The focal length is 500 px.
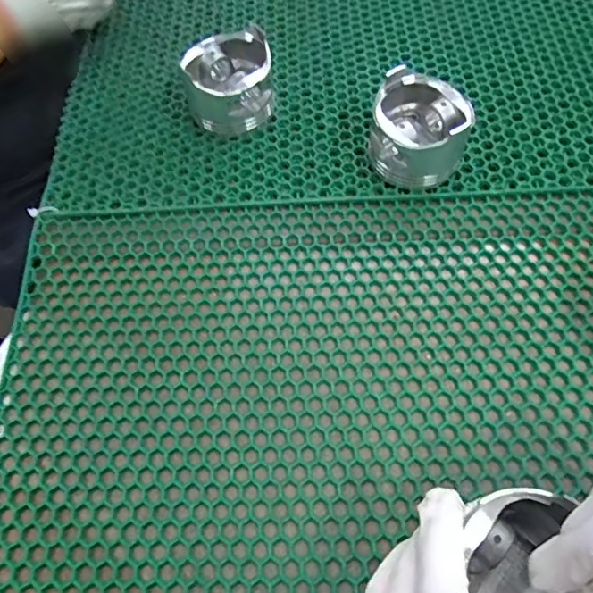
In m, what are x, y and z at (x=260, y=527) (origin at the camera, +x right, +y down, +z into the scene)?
(-0.021, 0.134, 0.293)

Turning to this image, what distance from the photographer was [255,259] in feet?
1.231

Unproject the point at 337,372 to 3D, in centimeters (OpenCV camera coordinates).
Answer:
(2.7, 5.1, 33.4)

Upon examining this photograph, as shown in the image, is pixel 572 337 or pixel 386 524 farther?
pixel 572 337

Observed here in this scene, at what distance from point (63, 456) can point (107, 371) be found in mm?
58

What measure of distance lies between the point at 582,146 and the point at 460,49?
0.476ft

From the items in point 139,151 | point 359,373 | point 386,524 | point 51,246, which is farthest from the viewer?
point 139,151

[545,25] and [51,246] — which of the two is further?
[545,25]

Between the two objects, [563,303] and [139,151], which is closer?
[563,303]

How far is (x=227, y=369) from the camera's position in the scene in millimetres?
338

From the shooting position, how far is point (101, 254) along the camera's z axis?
0.382 m

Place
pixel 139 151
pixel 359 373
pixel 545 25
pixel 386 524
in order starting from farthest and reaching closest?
pixel 545 25 → pixel 139 151 → pixel 359 373 → pixel 386 524

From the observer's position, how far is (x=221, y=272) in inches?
14.64

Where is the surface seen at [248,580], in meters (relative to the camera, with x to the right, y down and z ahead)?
(-0.027, 0.158, 0.280)

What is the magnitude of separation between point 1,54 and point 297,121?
257mm

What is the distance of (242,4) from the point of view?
508 millimetres

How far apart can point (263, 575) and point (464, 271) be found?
239 mm

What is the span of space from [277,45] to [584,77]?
0.906ft

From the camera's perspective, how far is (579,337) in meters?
0.340

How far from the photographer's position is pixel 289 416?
0.322 meters

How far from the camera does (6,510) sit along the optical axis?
0.302 m

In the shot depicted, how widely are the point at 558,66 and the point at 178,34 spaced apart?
35.6 centimetres

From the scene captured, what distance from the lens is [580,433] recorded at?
1.022 feet
